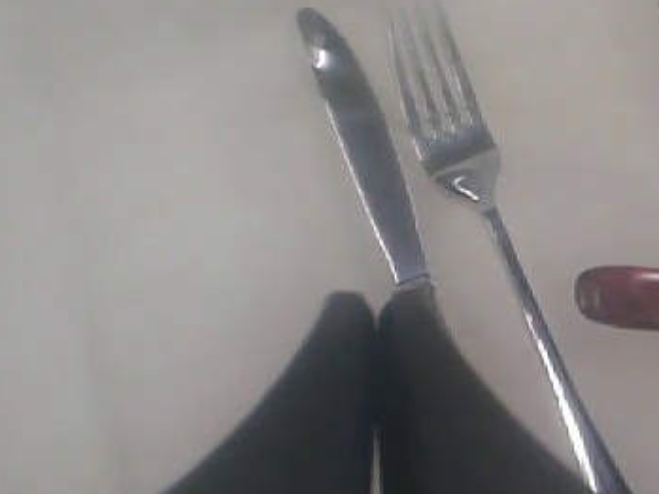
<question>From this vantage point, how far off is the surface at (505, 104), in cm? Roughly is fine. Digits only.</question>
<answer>32</answer>
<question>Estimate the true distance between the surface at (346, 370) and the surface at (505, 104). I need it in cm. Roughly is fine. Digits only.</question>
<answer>24</answer>
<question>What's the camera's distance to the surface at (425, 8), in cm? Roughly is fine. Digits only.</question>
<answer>32</answer>
